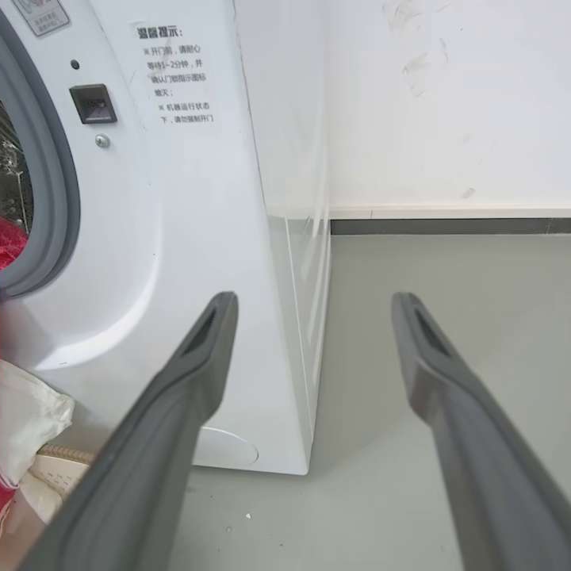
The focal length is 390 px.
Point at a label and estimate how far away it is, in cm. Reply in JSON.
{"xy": [174, 66], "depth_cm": 19.5}
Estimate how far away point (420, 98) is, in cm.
73.9
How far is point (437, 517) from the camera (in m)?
0.47
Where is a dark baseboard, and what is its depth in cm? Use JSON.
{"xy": [415, 224], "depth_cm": 91.5}
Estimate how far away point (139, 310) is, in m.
0.32
